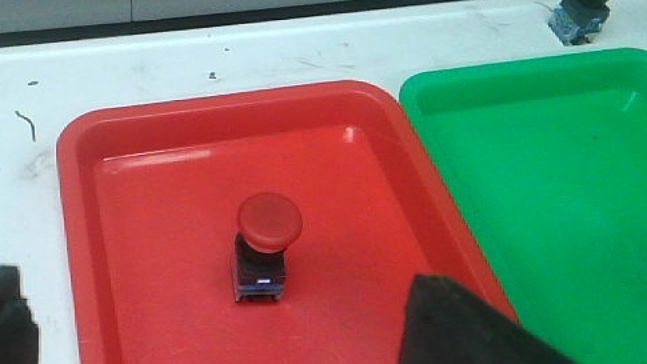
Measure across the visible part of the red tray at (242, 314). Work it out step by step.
True size: about 25.8 cm
Edges: (79, 334), (498, 285)
Apparent size = sqrt((498 - 79)^2 + (334 - 285)^2) = 422 px
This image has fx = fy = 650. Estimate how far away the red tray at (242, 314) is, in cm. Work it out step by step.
Depth = focal length * true size / apparent size = 650 * 25.8 / 422 = 39.7 cm
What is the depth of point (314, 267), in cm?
44.3
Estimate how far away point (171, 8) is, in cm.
57.5
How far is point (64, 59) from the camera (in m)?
0.55
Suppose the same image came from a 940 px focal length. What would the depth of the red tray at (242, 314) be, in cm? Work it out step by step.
Depth = focal length * true size / apparent size = 940 * 25.8 / 422 = 57.5 cm
